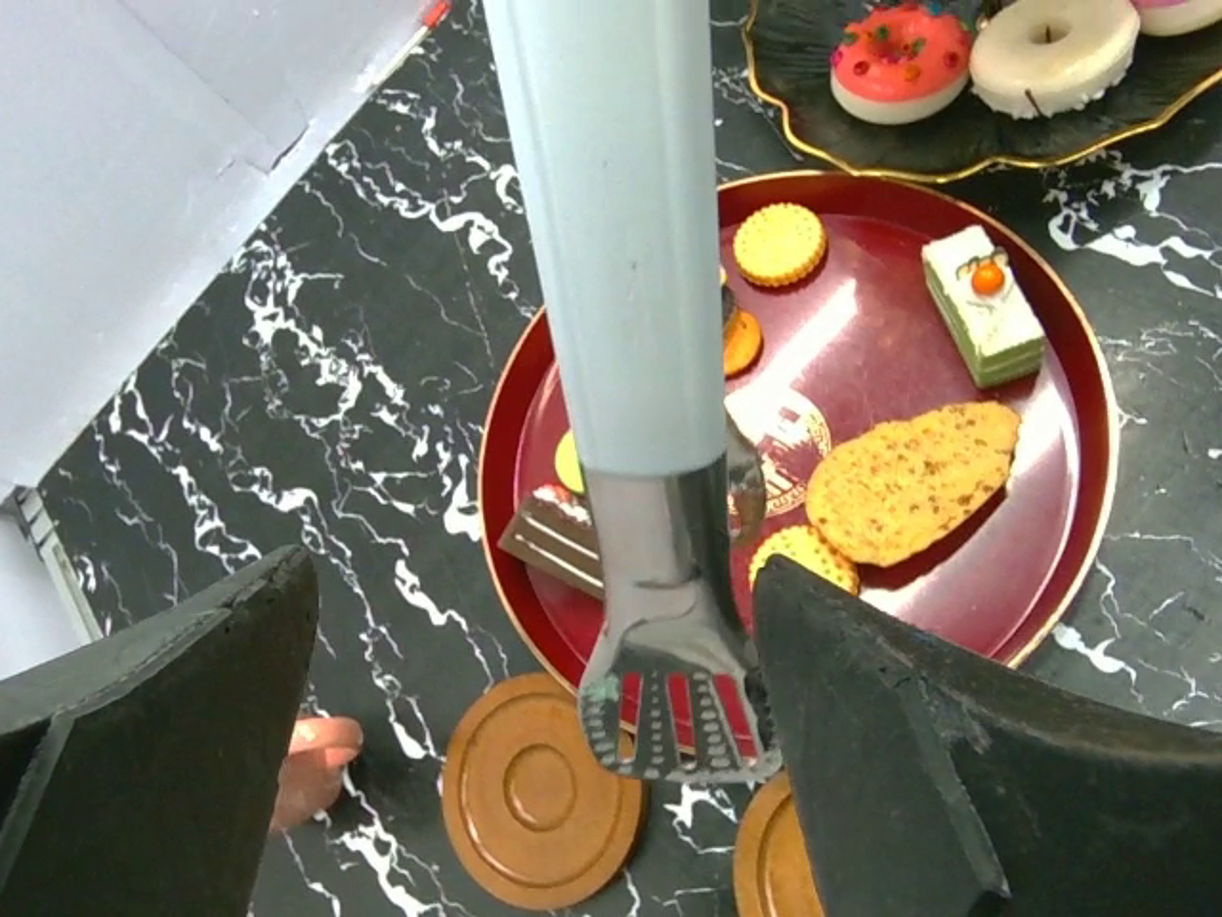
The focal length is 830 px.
### To slide the red plate at x=860, y=363 to the nearest side edge of the photo, which way should it move, right or left?
right

### Which side should I shove the pink doughnut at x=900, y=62 from, left or right, so it slides out of the frame across the closer side edge?
left

